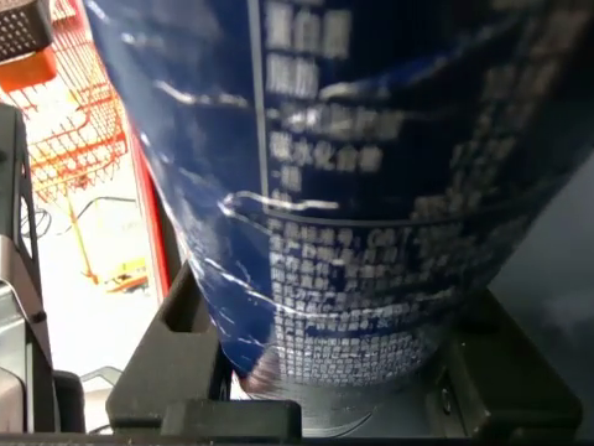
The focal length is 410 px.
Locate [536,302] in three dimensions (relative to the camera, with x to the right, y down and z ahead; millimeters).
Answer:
(119, 40, 203)

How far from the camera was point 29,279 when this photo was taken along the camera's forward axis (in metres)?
0.38

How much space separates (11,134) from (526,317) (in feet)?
1.69

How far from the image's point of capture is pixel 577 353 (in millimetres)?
188

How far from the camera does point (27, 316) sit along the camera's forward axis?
1.166 ft

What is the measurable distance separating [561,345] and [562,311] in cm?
1.7

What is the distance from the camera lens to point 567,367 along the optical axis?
18.5 cm

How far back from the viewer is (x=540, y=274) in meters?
0.21

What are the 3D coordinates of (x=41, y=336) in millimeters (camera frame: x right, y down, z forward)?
(-230, 102, 363)

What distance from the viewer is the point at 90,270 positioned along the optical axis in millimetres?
1258

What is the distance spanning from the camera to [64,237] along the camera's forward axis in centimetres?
133.9

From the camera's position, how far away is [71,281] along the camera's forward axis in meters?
1.25

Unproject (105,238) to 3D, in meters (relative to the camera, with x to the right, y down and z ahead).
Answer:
(-0.619, 0.050, 1.311)

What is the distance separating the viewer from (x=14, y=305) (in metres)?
0.35
